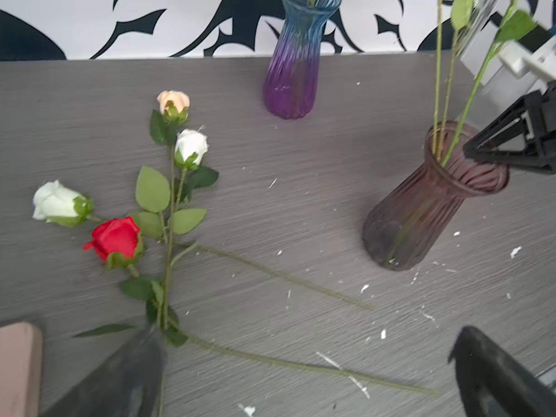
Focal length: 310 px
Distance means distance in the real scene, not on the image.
Straight-line distance, the spot at (55, 272) to the spot at (104, 22): 44.7 centimetres.
The camera is separated from the spot at (104, 22) by 58.8 centimetres.
The depth at the spot at (169, 103) is 52.9 centimetres.
